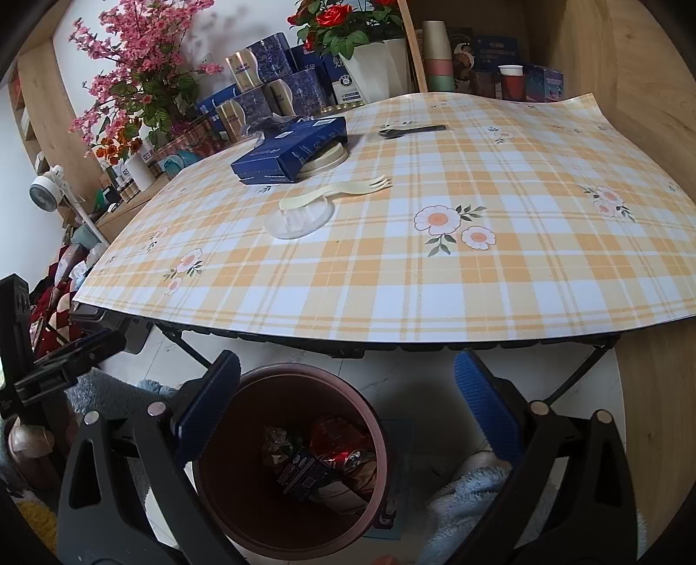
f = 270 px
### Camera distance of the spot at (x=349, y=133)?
Around 41.9 centimetres.

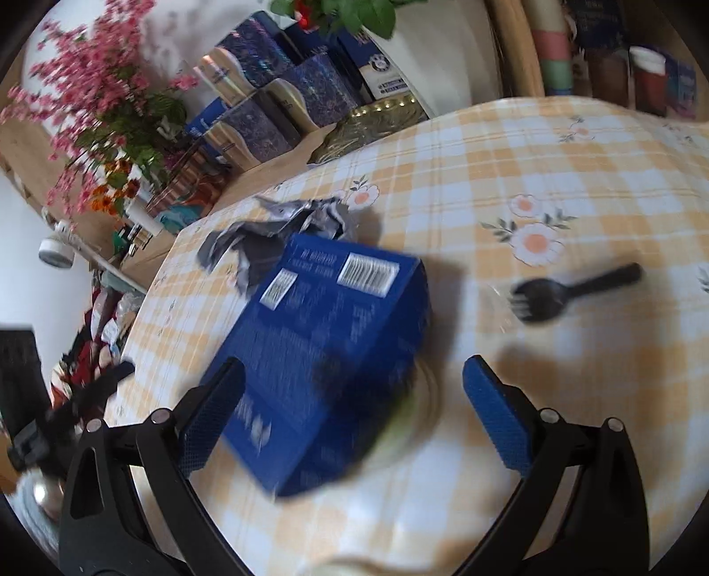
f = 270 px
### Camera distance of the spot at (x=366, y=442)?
Around 12.2 centimetres.

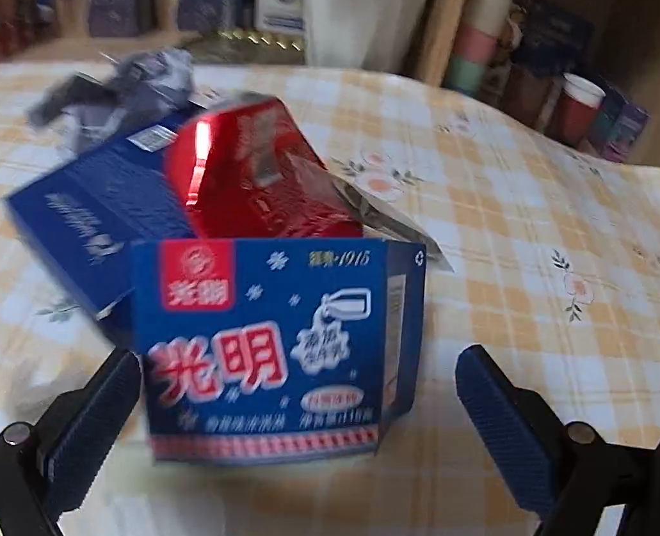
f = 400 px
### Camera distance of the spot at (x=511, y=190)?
Around 33.2 centimetres.

